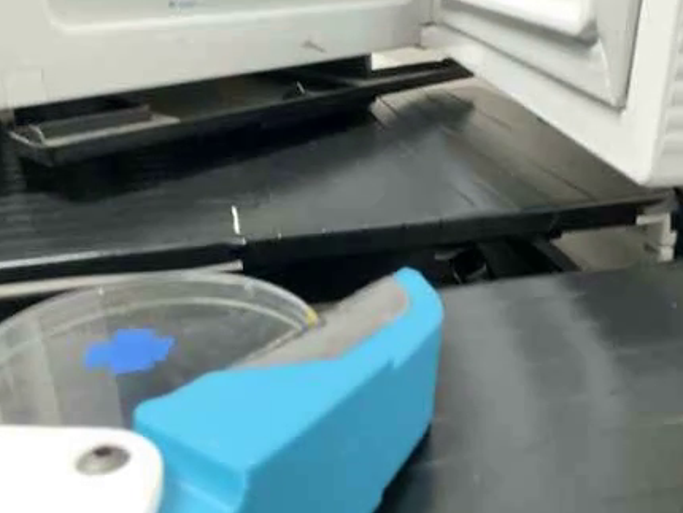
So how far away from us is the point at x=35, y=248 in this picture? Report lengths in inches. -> Approximately 10.7 in.
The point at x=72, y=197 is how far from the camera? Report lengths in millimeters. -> Around 321 mm.
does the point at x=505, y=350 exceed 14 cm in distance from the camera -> yep
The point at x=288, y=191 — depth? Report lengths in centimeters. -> The point at x=288, y=191 sits about 32.2 cm away.
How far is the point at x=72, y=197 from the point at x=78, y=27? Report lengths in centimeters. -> I'd say 8.3 cm.
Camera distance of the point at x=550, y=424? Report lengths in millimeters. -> 157 mm, roughly.
